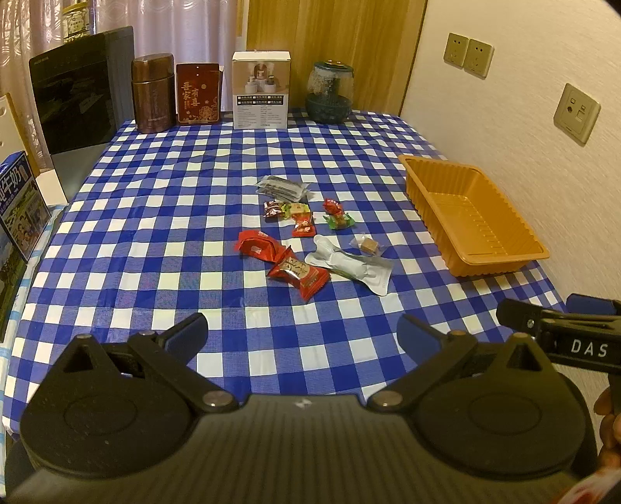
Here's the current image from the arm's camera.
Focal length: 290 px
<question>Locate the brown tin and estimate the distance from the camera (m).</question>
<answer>(152, 93), 0.567 meters</answer>
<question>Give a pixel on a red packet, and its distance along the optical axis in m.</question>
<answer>(298, 272), 0.346 meters</answer>
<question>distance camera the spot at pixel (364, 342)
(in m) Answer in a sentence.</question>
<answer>Its depth is about 0.312 meters.</answer>
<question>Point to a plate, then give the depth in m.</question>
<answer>I don't see any plate in this image.</answer>
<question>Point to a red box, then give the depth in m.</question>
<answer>(199, 93), 0.616 meters</answer>
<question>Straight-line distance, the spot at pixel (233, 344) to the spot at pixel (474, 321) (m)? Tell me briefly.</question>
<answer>Looks like 0.317 meters.</answer>
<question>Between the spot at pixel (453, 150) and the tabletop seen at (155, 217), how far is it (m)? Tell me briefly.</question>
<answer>About 0.717 meters apart.</answer>
